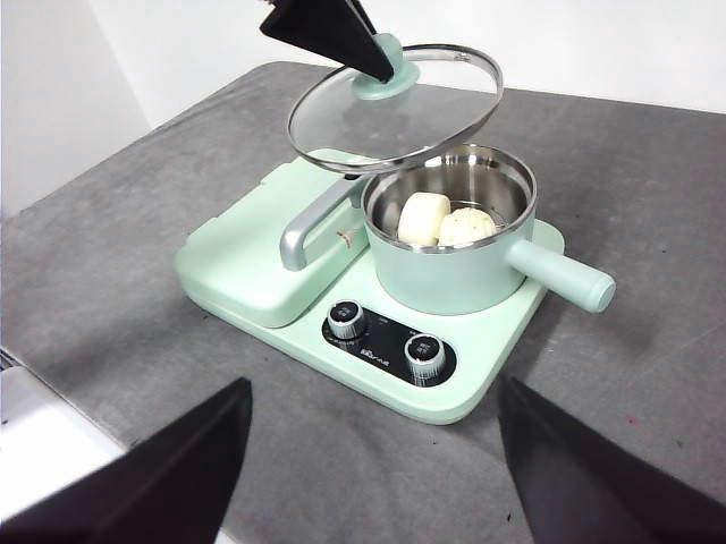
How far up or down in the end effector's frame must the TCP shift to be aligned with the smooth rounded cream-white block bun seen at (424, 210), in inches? 1.9 down
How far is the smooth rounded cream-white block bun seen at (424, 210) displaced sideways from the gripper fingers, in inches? 1.9 right
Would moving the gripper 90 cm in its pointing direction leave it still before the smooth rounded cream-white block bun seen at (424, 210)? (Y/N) N
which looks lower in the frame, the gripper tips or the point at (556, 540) the point at (556, 540)
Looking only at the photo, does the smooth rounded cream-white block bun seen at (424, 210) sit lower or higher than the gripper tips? higher
